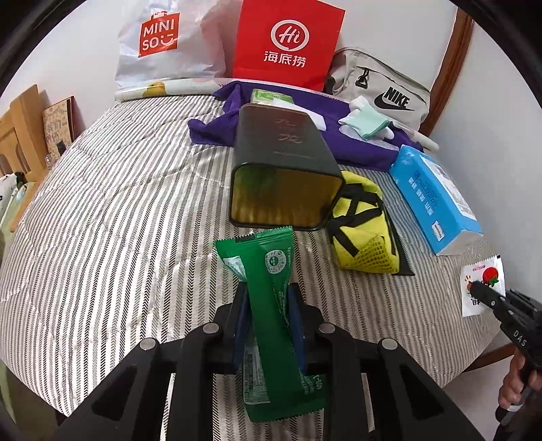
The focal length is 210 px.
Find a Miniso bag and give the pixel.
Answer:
(159, 37)

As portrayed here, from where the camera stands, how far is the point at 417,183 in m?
0.219

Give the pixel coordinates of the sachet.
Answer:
(471, 272)

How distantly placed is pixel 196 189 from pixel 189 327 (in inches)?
4.94

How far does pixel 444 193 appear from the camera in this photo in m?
0.179

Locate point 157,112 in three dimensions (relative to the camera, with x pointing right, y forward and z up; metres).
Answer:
(-0.192, 0.278, 0.215)

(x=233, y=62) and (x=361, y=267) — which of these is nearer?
(x=361, y=267)

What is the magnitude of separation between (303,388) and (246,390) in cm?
3.1

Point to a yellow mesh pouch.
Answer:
[362, 234]

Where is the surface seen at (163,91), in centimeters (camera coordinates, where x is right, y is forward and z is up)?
(-21.1, 30.5, 29.2)

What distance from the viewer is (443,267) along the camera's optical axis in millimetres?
192

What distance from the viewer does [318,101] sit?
356mm

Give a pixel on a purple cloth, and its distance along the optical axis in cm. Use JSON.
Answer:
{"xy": [355, 146], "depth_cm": 24.0}

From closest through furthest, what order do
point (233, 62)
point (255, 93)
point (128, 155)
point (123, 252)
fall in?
point (123, 252), point (128, 155), point (255, 93), point (233, 62)

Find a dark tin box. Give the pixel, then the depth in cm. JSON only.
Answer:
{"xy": [283, 166], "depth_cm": 12.4}

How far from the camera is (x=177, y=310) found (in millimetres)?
123

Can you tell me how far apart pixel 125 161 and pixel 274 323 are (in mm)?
237

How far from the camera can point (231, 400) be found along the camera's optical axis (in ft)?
0.314

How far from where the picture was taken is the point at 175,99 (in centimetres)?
31.9

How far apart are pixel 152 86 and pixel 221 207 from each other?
0.357m

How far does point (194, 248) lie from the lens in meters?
0.151

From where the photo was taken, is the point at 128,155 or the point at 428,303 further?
the point at 128,155

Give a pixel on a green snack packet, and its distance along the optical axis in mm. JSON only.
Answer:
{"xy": [271, 278], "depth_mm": 121}
